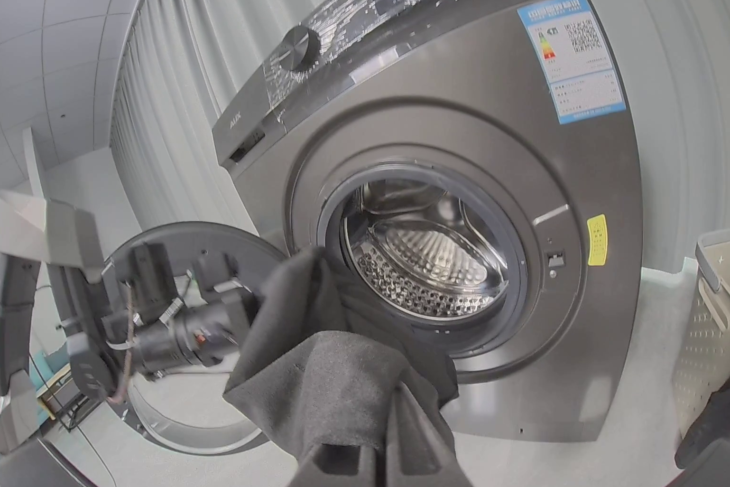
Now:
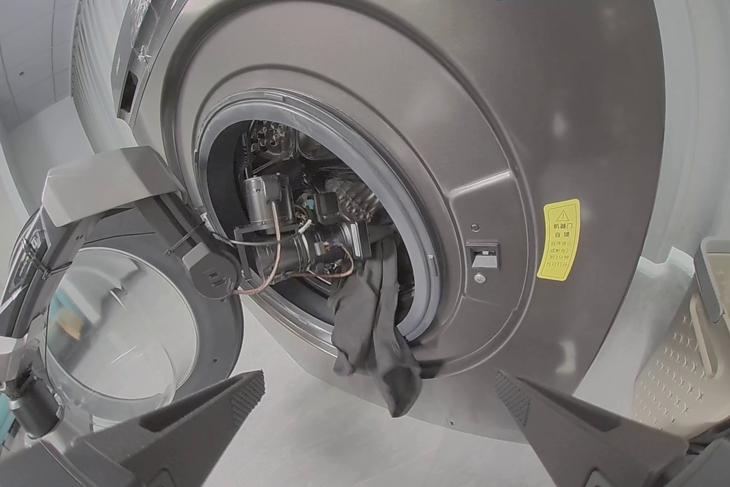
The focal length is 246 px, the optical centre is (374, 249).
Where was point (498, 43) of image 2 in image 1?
[560, 142]
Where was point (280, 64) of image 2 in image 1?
[426, 144]
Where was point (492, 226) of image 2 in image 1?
[559, 238]
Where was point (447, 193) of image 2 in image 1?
[532, 222]
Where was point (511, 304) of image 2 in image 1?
[574, 289]
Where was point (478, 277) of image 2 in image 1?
[552, 273]
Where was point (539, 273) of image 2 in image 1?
[589, 262]
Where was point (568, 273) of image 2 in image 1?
[605, 259]
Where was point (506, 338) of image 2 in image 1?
[572, 319]
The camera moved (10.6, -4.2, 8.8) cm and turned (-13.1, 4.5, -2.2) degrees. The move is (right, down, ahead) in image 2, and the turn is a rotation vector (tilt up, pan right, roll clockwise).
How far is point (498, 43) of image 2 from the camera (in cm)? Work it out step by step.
Same point in image 1: (560, 142)
Lens distortion: too large to triangulate
Depth by eye ≈ 7.8 cm
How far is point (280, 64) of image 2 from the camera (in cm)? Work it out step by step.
Same point in image 1: (426, 144)
Lens distortion: too large to triangulate
Depth by eye ≈ 13.5 cm
